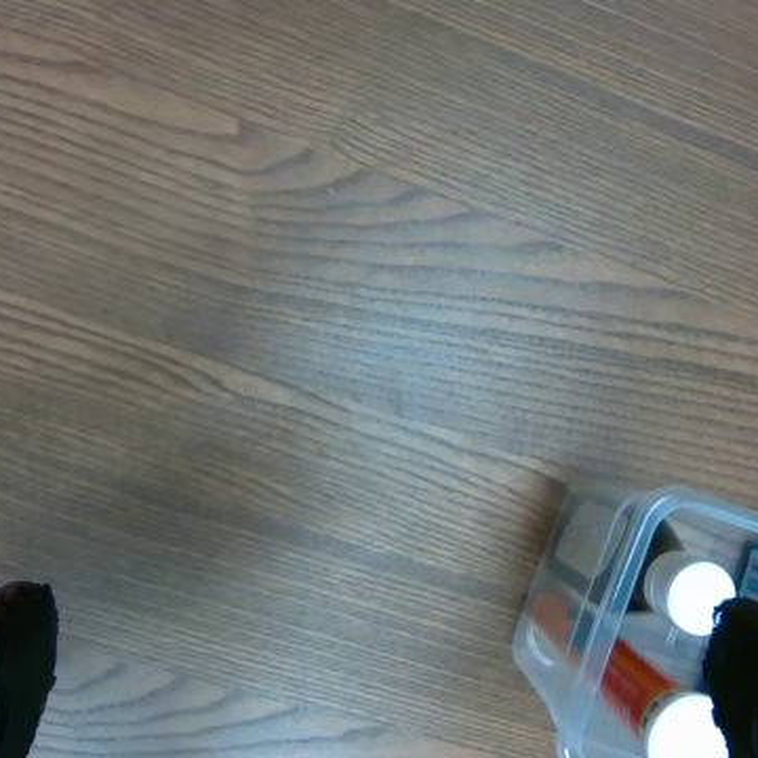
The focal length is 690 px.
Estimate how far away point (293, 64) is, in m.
0.356
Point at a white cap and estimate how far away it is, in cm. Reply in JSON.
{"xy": [687, 582], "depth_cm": 27.1}
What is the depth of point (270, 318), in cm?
35.6
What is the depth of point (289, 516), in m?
0.359
